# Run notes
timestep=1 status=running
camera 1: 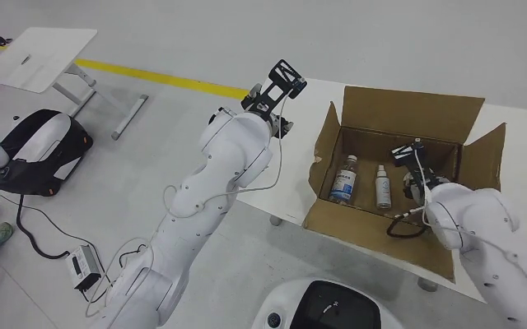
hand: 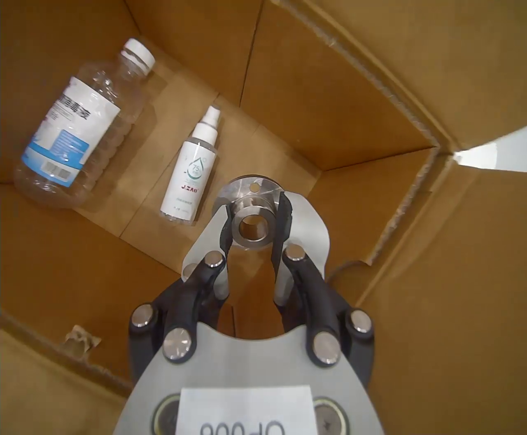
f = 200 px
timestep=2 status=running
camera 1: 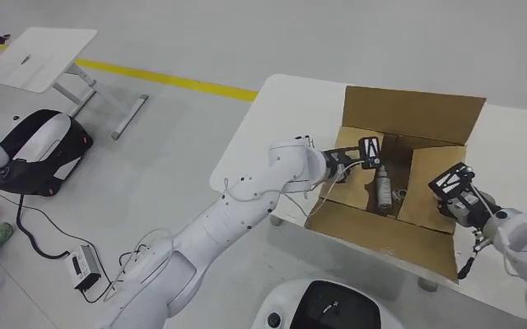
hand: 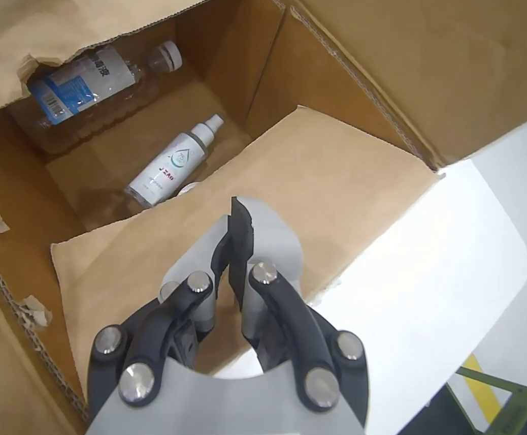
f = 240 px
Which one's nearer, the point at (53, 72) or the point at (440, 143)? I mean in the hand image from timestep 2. The point at (440, 143)
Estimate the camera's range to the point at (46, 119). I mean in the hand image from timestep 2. 20.1 centimetres
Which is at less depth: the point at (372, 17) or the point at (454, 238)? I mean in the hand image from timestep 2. The point at (372, 17)
